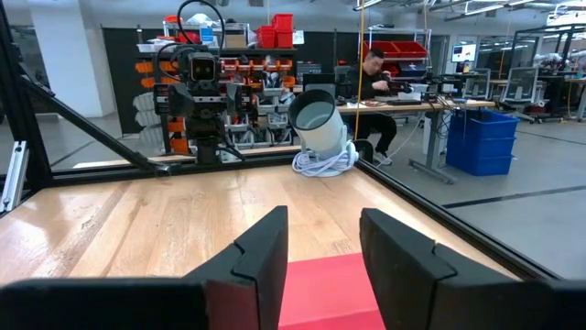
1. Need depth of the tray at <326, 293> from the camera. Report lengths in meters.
approximately 0.33 m
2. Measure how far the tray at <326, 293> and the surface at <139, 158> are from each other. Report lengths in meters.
approximately 0.55 m
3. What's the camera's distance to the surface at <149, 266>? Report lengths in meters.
approximately 0.39 m
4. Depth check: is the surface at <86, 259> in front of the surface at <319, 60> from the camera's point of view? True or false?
true
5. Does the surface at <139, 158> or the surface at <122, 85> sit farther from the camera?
the surface at <122, 85>
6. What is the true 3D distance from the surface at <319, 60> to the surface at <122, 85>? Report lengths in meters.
approximately 2.91 m
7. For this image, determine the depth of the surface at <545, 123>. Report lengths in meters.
approximately 5.17 m
